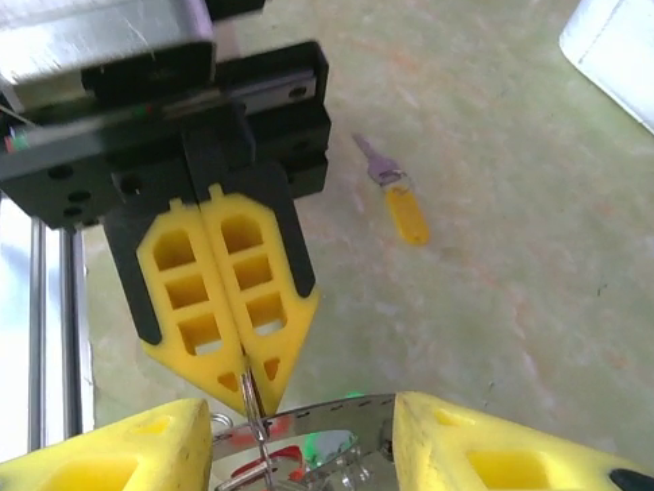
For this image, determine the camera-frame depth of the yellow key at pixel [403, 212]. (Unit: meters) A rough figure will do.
Around 0.38 m.
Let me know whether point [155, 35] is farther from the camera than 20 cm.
No.
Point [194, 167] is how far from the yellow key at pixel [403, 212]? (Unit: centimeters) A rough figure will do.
Around 25 cm.
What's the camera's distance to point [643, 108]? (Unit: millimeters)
Around 452 mm.
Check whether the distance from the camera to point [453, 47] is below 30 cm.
No.
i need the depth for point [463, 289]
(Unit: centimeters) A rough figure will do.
Around 36 cm.
